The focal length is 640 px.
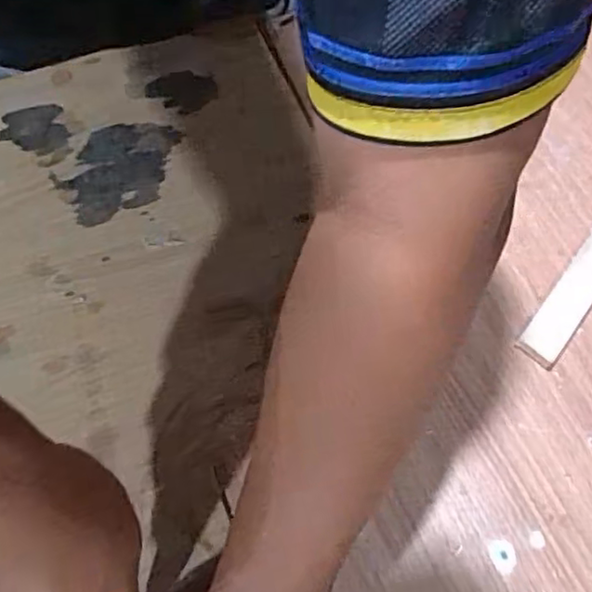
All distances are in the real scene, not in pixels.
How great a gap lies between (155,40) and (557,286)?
37.1cm

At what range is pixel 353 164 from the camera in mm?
219

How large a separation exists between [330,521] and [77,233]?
298mm

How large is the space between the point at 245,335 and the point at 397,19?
297 mm

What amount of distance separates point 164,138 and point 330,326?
12.18 inches

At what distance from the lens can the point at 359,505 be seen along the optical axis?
0.284m

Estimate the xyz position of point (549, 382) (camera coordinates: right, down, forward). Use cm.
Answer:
(17.6, 5.9, 42.5)

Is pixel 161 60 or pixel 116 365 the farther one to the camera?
pixel 161 60

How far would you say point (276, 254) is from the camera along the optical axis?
47.1 centimetres

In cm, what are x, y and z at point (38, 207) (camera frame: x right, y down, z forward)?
(-18.4, -6.4, 48.5)

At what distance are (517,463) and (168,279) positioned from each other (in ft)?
0.886

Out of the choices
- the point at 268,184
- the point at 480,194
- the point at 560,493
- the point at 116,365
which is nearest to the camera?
the point at 480,194

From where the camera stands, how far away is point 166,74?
0.530 meters

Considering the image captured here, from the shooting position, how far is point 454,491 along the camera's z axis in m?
0.399

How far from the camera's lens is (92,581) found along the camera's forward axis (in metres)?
0.257

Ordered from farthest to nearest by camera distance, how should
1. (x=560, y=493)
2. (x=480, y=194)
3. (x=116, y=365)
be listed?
(x=116, y=365) → (x=560, y=493) → (x=480, y=194)

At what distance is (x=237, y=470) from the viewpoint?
40.7cm

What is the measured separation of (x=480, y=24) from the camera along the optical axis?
0.172 metres

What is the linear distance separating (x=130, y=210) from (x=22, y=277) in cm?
8.7

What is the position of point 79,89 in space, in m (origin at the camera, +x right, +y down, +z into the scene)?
(-0.169, -0.165, 0.528)

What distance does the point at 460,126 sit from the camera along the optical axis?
0.636ft

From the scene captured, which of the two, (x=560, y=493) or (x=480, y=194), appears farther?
(x=560, y=493)

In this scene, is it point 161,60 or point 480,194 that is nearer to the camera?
point 480,194
